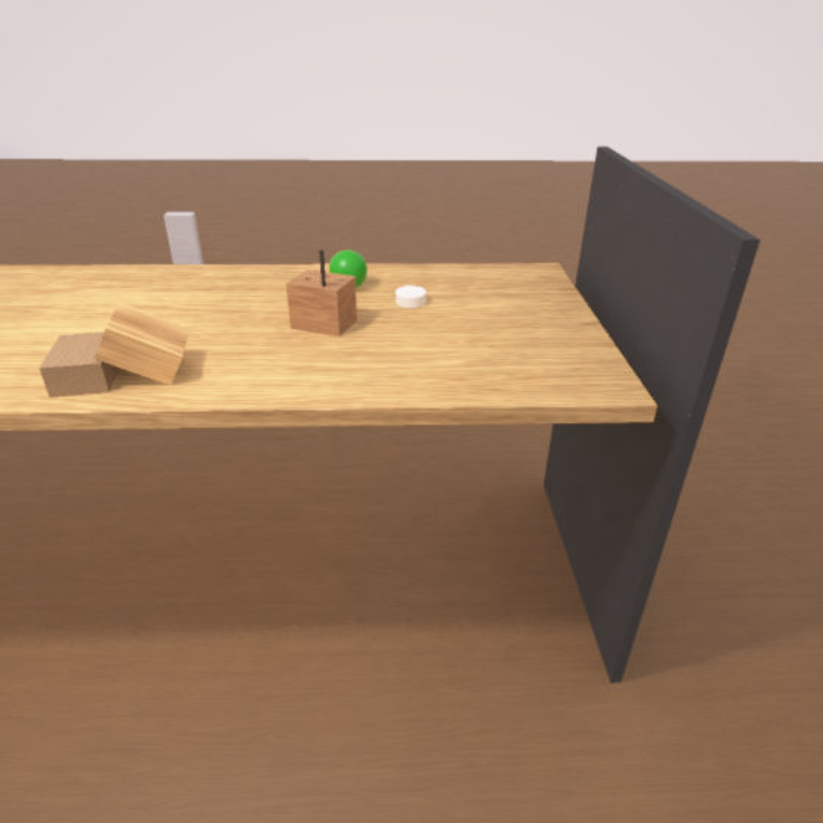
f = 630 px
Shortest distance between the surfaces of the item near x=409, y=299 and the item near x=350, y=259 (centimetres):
7.2
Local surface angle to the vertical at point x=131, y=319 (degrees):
60
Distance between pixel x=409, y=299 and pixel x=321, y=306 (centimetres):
17.8
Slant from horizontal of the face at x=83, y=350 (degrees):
0
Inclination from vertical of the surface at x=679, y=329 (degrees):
0
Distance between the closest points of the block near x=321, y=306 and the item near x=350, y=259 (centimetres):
9.1
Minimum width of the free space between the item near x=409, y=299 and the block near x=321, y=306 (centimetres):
9.4
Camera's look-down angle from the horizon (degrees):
33
